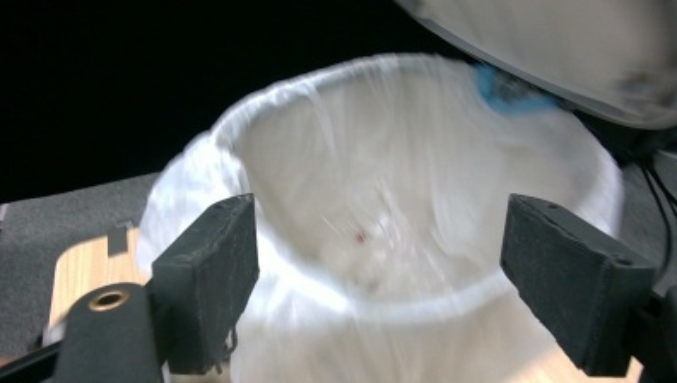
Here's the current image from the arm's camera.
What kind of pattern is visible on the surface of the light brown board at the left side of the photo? A wood-grain pattern
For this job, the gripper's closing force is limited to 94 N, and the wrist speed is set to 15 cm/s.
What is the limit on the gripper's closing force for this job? The gripper's closing force is limited to 94 N.
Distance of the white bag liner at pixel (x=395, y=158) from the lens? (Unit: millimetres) The depth is 336 mm.
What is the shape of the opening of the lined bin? Rounded, roughly oval
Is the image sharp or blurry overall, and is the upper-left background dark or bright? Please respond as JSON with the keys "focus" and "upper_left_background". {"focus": "blurry", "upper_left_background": "dark"}
